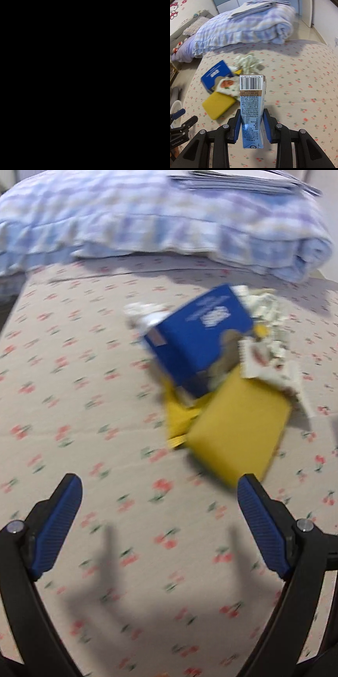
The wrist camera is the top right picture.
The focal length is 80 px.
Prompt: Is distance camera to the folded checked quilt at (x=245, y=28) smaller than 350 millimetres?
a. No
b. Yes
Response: b

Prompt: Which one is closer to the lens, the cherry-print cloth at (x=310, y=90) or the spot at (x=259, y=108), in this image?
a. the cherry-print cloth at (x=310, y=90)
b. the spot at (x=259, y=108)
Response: b

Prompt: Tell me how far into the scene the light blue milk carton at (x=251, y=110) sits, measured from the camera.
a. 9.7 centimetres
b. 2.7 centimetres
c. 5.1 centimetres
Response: a

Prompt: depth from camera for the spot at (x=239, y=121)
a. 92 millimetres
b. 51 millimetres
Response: a

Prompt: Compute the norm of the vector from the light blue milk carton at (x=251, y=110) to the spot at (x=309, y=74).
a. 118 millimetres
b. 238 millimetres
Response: b

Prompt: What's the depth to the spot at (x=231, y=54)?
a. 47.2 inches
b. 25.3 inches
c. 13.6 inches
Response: c

